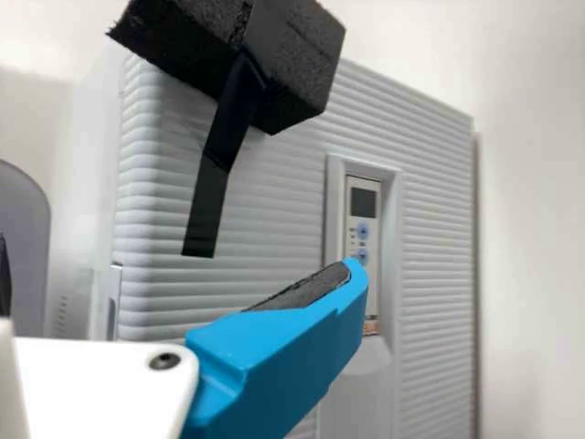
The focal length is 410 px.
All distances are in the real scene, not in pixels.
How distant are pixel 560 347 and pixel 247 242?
10.46 inches

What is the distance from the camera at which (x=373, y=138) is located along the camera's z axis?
0.299m

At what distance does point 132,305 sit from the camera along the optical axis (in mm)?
205

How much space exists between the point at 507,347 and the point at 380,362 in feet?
0.434

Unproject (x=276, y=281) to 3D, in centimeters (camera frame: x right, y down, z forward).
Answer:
(-0.9, 3.8, 24.7)

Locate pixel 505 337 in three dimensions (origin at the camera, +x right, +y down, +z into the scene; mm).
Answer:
(181, 101, 351)

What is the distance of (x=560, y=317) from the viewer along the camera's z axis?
32.6 cm

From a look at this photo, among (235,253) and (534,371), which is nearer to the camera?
(235,253)

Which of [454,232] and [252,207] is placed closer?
[252,207]

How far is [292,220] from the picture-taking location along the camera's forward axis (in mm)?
256

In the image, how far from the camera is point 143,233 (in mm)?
207

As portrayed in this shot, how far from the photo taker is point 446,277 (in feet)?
1.104

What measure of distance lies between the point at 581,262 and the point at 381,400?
0.616 feet

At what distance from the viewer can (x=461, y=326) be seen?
0.344 meters

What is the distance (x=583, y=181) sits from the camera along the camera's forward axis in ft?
1.059

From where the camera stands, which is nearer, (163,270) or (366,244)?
(163,270)

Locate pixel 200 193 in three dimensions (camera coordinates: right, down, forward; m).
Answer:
(-0.049, -0.014, 0.221)

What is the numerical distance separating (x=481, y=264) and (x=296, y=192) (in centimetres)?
20.8

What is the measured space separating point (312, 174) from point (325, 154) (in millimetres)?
19

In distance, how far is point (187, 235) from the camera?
0.714 feet

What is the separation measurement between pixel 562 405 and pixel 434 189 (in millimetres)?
193
